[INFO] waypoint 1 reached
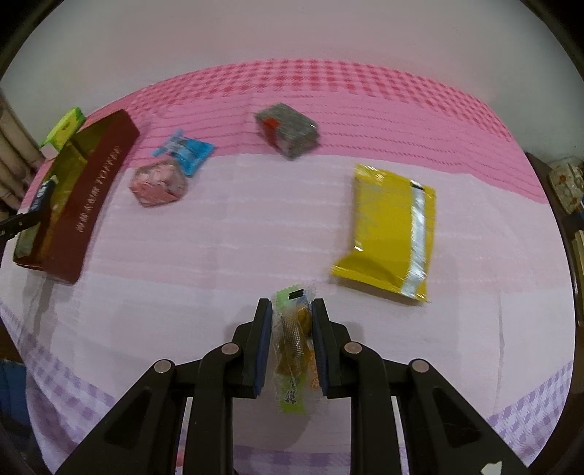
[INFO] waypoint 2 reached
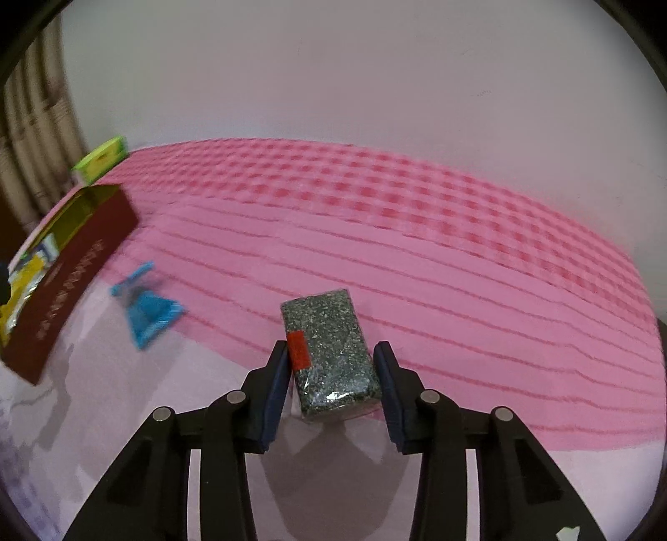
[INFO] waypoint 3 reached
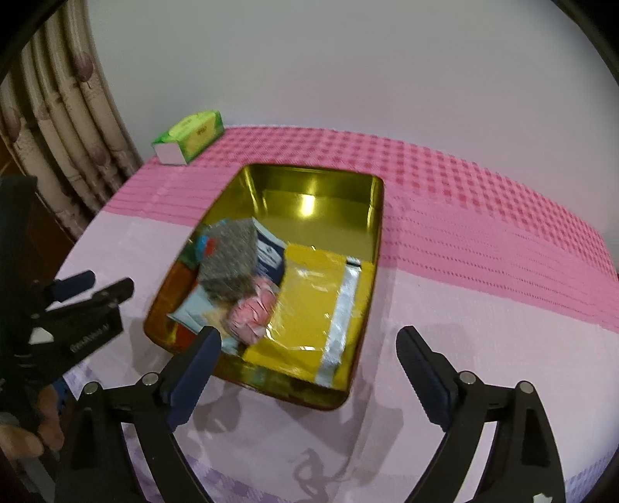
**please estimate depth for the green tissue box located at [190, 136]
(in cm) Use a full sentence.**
The scene depth at the green tissue box located at [190, 136] is 36.5 cm.

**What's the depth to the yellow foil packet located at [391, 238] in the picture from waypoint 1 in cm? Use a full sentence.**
In camera coordinates, the yellow foil packet located at [391, 238] in the picture from waypoint 1 has a depth of 13.6 cm.

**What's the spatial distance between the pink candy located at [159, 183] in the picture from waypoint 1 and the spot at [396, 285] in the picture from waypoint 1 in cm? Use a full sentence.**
The Euclidean distance from the pink candy located at [159, 183] in the picture from waypoint 1 to the spot at [396, 285] in the picture from waypoint 1 measures 19.5 cm.

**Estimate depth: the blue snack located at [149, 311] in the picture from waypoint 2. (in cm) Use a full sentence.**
The blue snack located at [149, 311] in the picture from waypoint 2 is at a depth of 13.5 cm.

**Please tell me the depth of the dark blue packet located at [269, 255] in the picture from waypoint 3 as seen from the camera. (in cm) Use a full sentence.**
The dark blue packet located at [269, 255] in the picture from waypoint 3 appears at a camera distance of 20.9 cm.

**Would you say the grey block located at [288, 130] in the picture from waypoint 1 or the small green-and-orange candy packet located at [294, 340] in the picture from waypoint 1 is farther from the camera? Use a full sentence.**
Between the grey block located at [288, 130] in the picture from waypoint 1 and the small green-and-orange candy packet located at [294, 340] in the picture from waypoint 1, the more distant from the lens is the grey block.

